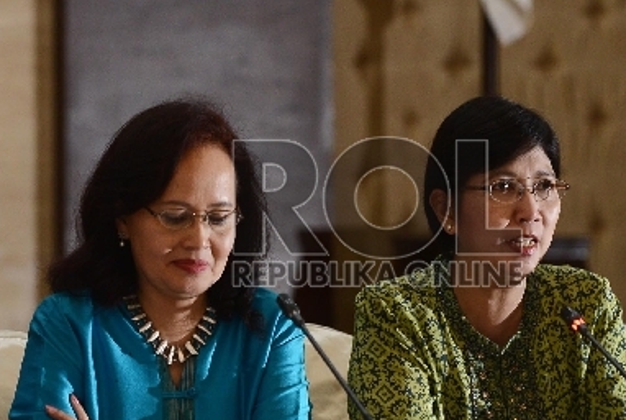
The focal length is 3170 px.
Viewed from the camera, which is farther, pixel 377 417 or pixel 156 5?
pixel 156 5

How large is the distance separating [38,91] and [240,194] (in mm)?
3420

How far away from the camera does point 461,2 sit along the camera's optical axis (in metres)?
9.31

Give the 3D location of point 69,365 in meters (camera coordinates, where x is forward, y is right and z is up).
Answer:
(4.44, -0.34, -0.22)

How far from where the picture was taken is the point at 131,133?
14.9ft

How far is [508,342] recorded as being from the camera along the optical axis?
476cm

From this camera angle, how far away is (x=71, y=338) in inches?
176

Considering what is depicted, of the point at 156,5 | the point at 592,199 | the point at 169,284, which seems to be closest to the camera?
the point at 169,284

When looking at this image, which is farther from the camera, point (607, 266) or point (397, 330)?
point (607, 266)

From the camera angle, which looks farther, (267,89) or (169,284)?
(267,89)

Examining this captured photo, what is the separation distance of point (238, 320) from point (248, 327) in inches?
0.8

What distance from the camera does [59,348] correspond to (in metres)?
4.45

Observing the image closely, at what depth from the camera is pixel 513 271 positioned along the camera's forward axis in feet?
15.3

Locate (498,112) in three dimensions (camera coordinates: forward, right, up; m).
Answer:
(4.66, 0.27, 0.14)

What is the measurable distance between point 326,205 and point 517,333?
4048 millimetres

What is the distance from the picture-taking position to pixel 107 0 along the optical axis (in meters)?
7.97

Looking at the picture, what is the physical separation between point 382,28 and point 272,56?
44.5 inches

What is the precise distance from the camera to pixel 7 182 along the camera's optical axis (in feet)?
26.4

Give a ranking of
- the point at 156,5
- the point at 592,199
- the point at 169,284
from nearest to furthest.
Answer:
the point at 169,284
the point at 156,5
the point at 592,199

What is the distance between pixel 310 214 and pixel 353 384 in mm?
3734

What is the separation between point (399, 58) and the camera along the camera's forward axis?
926 cm

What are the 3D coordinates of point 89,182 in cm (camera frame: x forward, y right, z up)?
(464, -33, 4)

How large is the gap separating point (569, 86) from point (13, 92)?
2138 mm
